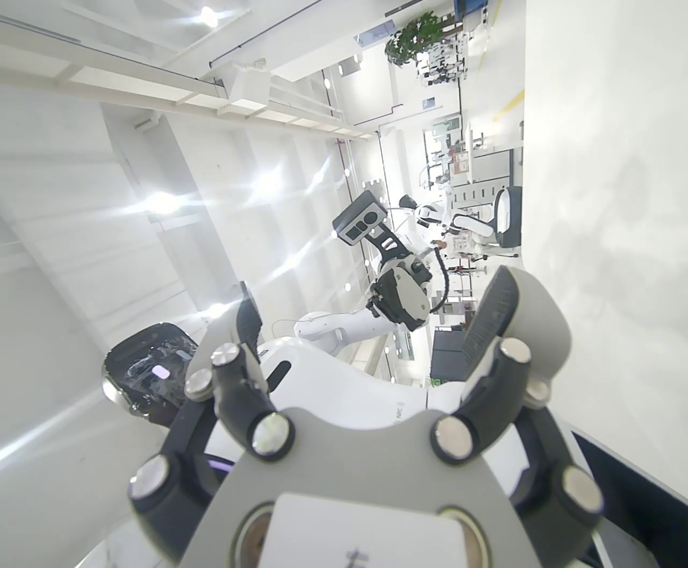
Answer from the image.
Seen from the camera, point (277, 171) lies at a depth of 563.2 centimetres.
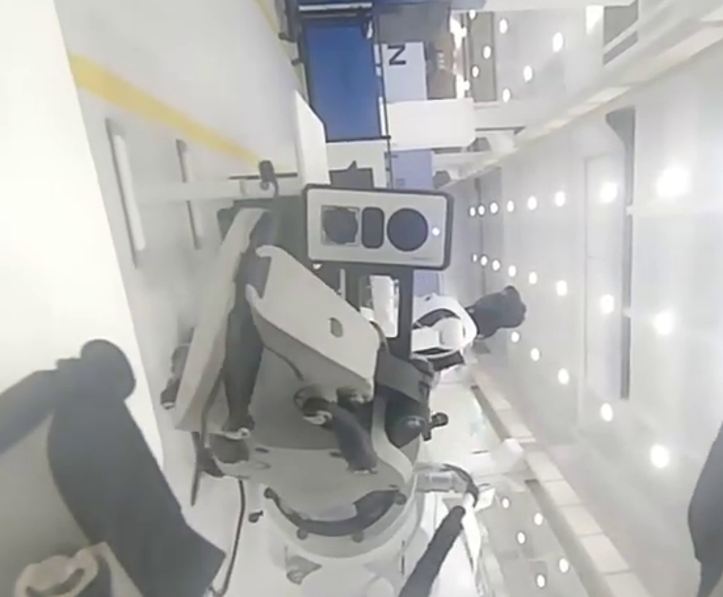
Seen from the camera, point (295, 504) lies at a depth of 23.3 centimetres.
